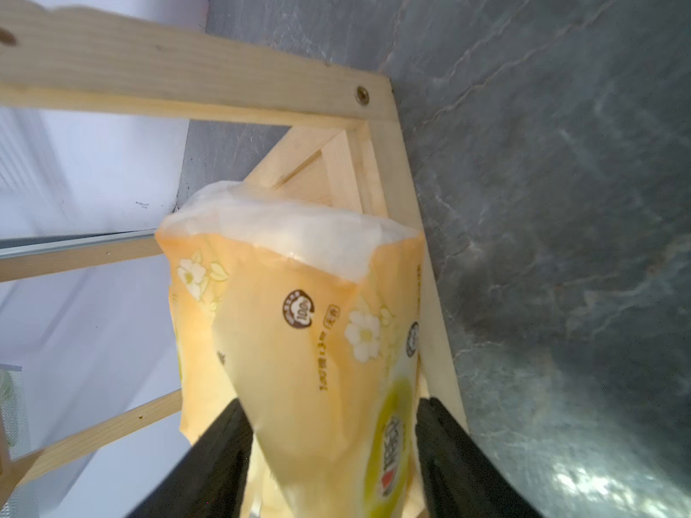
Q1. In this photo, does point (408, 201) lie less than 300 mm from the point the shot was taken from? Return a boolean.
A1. True

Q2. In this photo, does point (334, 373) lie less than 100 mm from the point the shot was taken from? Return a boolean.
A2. True

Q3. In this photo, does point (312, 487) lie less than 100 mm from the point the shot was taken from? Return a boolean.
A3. True

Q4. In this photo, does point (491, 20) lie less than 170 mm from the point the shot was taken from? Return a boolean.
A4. True

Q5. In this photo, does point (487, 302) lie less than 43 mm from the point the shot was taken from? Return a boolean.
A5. False

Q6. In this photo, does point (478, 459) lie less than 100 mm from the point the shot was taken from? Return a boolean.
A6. True

